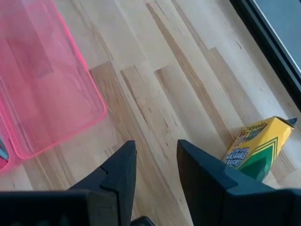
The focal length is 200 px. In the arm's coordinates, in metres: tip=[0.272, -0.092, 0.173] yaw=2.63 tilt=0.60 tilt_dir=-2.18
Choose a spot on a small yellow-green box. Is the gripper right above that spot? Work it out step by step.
Small yellow-green box: at (258, 147)
Where the gripper would land: (138, 156)
Error right in the image ≈ 0.134 m
Error up in the image ≈ 0.008 m
Image right, in the arm's axes = (cos(yaw), sin(yaw)) = (cos(2.63), sin(2.63)) = (-0.872, 0.490)
Image up, in the arm's axes = (-sin(yaw), cos(yaw)) = (-0.490, -0.872)
Move = error right × image right + error up × image up = 0.134 × (-0.872, 0.490) + 0.008 × (-0.490, -0.872) = (-0.121, 0.059) m
Target = tip + move = (0.272, -0.092) + (-0.121, 0.059) = (0.151, -0.033) m
Distance to move = √((-0.121)² + 0.059²) = 0.135 m
Lined up (within 0.02 m)? 0.135 ≥ 0.02, so no
